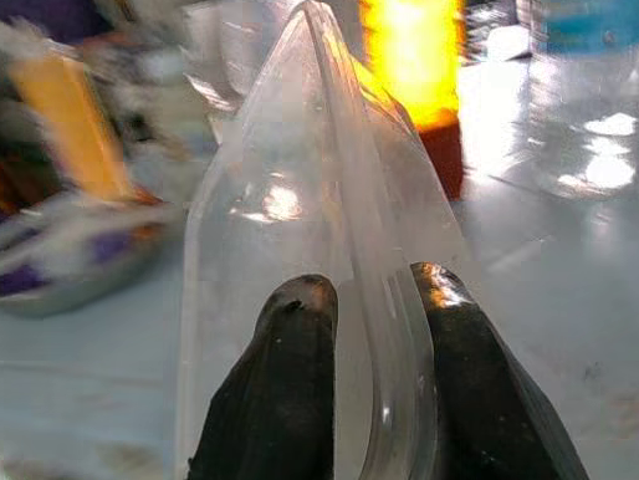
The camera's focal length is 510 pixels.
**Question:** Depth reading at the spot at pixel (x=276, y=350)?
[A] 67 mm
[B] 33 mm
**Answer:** A

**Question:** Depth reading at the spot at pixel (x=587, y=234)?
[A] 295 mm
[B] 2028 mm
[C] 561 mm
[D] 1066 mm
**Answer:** A

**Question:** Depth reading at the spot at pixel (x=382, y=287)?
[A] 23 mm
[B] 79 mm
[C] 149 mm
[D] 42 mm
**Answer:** B

